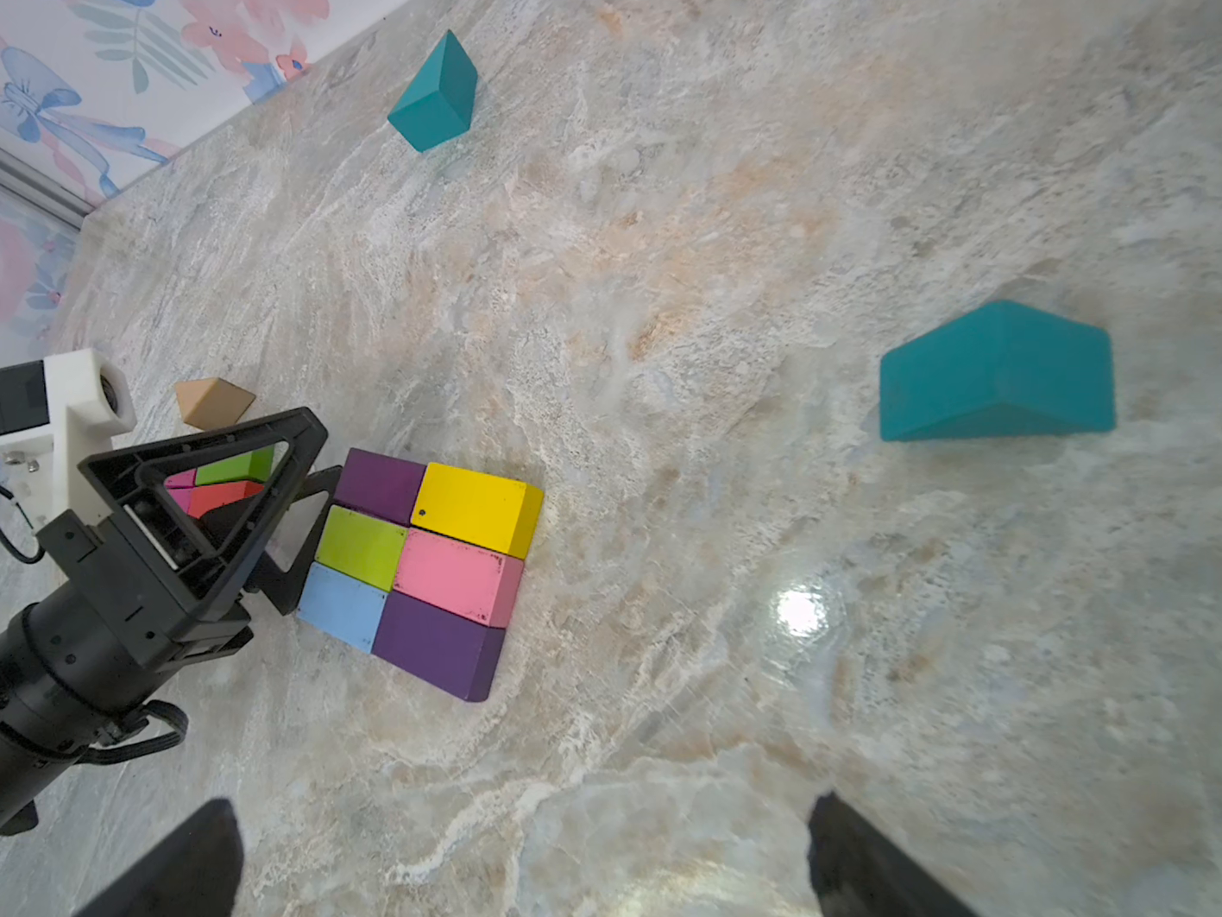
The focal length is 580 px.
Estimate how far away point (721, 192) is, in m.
0.253
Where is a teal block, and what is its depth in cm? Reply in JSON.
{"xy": [1004, 374], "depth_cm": 16.1}
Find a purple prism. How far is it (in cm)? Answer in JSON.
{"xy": [428, 640], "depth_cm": 25.8}
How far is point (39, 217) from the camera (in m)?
0.719
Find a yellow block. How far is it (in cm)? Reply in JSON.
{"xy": [475, 507], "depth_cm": 26.3}
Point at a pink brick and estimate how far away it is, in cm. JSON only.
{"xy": [451, 575], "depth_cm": 26.1}
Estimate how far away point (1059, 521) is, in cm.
16.9
